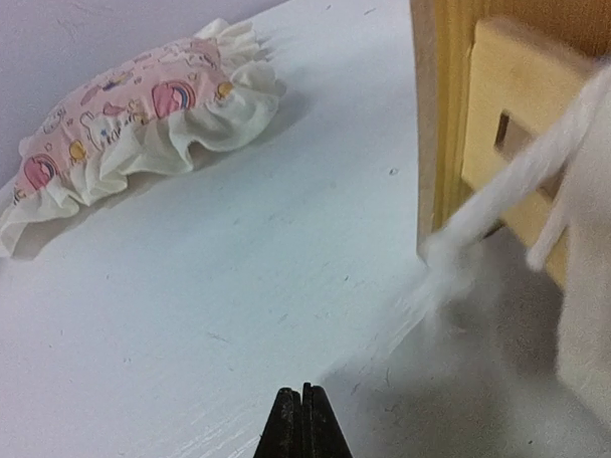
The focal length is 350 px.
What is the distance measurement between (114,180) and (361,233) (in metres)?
0.155

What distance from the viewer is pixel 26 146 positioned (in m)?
0.259

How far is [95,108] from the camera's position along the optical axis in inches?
7.98

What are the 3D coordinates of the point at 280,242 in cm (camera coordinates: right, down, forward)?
(-1.2, 0.6, 16.5)

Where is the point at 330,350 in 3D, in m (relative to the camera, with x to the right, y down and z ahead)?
(0.010, 0.047, 0.128)

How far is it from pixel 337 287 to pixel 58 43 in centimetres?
39.5

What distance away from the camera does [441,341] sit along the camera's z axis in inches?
4.71

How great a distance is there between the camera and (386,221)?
0.519 ft

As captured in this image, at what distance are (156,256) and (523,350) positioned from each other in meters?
0.181

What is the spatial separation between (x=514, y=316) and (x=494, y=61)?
0.321 ft

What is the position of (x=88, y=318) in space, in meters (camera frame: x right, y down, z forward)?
(-0.120, 0.050, 0.162)

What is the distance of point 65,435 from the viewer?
0.122 metres

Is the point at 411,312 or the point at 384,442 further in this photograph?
the point at 411,312

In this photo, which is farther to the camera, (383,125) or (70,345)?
(383,125)

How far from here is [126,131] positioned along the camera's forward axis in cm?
19.5

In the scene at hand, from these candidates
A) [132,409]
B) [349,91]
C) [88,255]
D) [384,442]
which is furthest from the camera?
[349,91]

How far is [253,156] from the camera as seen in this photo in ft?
0.688

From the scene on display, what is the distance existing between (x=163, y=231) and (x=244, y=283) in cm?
6.7

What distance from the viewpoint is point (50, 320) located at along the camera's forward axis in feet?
0.549

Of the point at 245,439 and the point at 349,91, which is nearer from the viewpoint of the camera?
the point at 245,439

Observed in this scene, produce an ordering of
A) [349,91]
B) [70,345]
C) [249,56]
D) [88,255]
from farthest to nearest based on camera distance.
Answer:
[249,56] > [349,91] > [88,255] > [70,345]

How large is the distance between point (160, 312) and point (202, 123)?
11.3cm

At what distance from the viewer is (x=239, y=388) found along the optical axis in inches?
4.96
